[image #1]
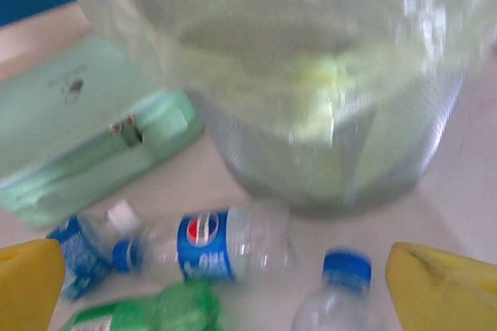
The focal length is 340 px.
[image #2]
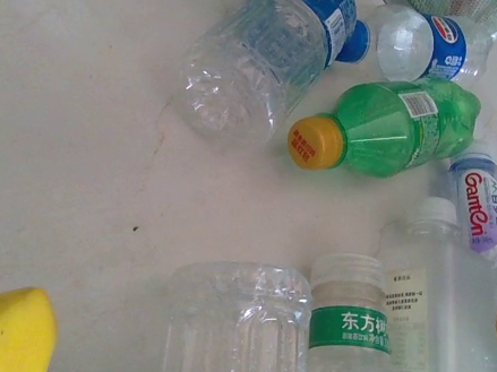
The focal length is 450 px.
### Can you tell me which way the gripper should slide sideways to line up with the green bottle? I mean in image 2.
right

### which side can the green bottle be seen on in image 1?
left

